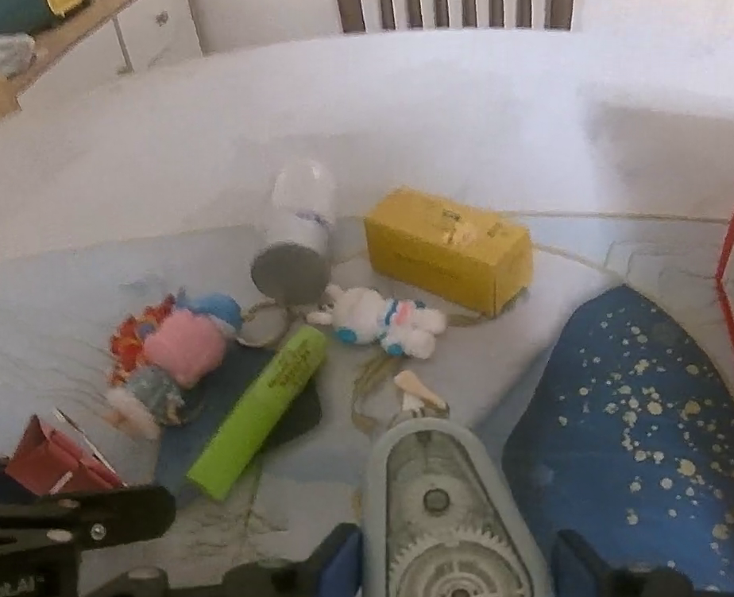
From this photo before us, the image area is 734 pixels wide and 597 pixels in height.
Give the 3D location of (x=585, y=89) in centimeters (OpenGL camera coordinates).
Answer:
(15.6, 16.3, -40.5)

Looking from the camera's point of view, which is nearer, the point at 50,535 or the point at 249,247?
the point at 50,535

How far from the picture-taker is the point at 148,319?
27.5 cm

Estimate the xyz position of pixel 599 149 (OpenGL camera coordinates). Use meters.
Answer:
(0.142, 0.099, -0.346)

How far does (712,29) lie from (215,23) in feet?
3.364

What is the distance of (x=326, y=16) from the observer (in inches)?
44.05

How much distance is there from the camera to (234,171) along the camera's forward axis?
15.19 inches

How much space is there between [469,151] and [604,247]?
0.115 metres

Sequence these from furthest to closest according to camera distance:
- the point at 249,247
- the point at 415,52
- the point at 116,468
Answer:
the point at 415,52
the point at 249,247
the point at 116,468

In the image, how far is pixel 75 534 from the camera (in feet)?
0.445

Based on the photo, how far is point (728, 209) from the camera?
29.2 cm

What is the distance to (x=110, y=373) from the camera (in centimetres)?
27.3

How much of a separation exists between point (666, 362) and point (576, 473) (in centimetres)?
6.9

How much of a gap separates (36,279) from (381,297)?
0.806 ft

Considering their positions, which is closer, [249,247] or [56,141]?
[249,247]

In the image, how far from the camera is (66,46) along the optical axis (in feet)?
2.392

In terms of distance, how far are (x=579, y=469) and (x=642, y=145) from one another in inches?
9.48

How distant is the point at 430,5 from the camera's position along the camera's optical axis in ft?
3.489

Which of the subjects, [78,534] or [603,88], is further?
[603,88]

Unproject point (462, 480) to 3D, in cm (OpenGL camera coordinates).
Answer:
(2.3, -4.4, -13.7)

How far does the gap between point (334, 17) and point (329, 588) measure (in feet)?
3.940

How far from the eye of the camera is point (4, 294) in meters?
0.348

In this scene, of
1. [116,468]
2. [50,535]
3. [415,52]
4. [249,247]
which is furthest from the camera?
[415,52]
